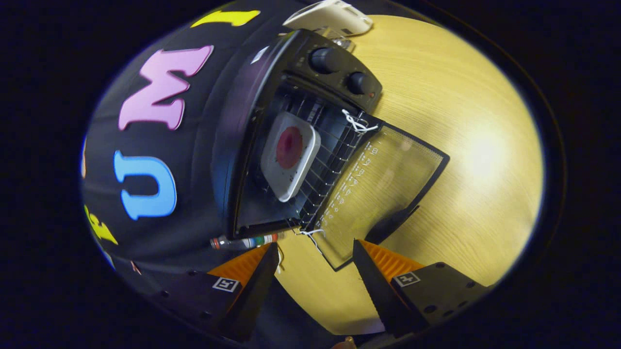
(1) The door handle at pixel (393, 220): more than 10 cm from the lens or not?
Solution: Yes.
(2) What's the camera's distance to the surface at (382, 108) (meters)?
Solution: 0.221
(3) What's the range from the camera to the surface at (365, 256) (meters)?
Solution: 0.109
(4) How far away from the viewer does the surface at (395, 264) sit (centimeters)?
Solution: 8.5
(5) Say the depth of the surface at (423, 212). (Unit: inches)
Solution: 7.3
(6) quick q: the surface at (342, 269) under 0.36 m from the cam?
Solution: Yes.
